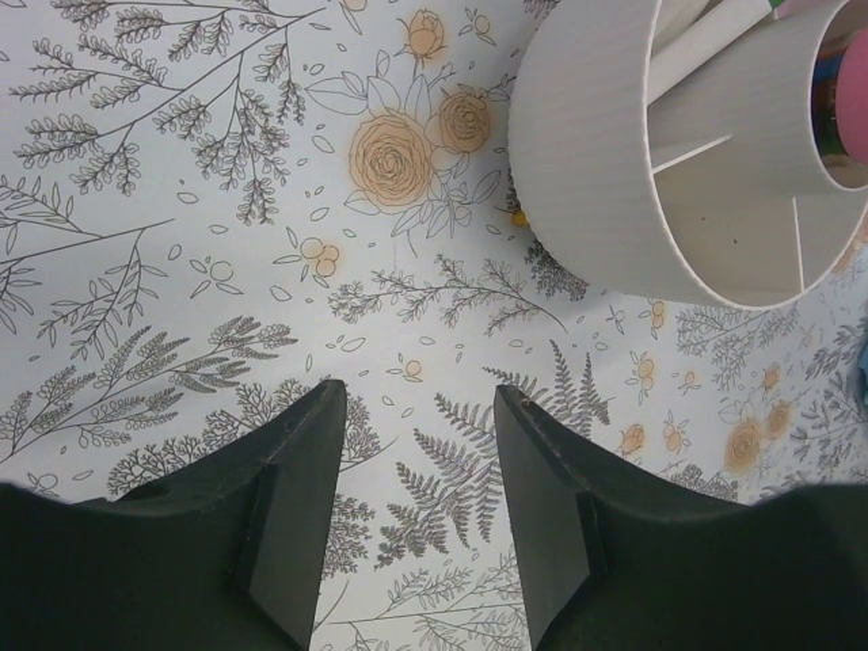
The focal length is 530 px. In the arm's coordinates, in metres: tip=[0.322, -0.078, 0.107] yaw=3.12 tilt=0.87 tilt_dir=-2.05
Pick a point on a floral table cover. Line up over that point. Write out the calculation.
Floral table cover: at (258, 195)
Spot straight below the gripper: (324, 348)
Gap right in the picture ~ -0.026 m
Gap up in the picture ~ 0.061 m
Picture right, in the arm's axes = (cos(yaw), sin(yaw)) = (cos(3.12), sin(3.12)) = (-1.000, 0.022)
Picture up, in the arm's axes = (-sin(yaw), cos(yaw)) = (-0.022, -1.000)
Move = gap right * picture right + gap up * picture up = -0.026 * (-1.000, 0.022) + 0.061 * (-0.022, -1.000) = (0.025, -0.062) m
New position = tip + move = (0.322, -0.078) + (0.025, -0.062) = (0.347, -0.140) m
Length of the move = sqrt(0.025**2 + (-0.062)**2) = 0.067 m
Lined up to begin with (within 0.02 m)? 0.067 >= 0.02, so no
